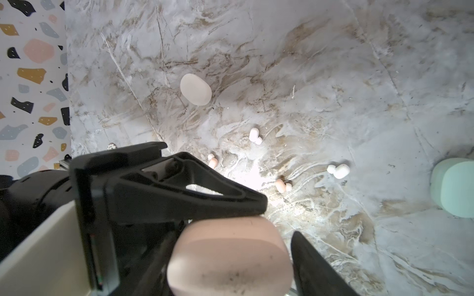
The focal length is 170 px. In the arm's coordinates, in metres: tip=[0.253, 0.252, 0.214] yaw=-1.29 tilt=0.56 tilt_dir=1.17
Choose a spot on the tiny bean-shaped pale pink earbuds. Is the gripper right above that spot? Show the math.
Tiny bean-shaped pale pink earbuds: at (280, 185)
Where the gripper would land: (231, 241)
Offset right in the image ≈ -0.004 m
Offset up in the image ≈ -0.030 m (measured parallel to the ground, though from here the point appears above the landing spot)
Image right, in the arm's axes = (cos(yaw), sin(yaw)) = (cos(-1.29), sin(-1.29)) = (0.277, -0.961)
Image up, in the arm's axes = (-sin(yaw), cos(yaw)) = (0.961, 0.277)
Move = offset right × image right + offset up × image up = -0.004 × (0.277, -0.961) + (-0.030) × (0.961, 0.277) = (-0.030, -0.004) m
New position = tip + move = (0.253, 0.252) + (-0.030, -0.004) = (0.223, 0.248) m
Length of the move = √((-0.030)² + (-0.004)²) = 0.030 m
Lined up (within 0.02 m)? 0.030 ≥ 0.02, so no
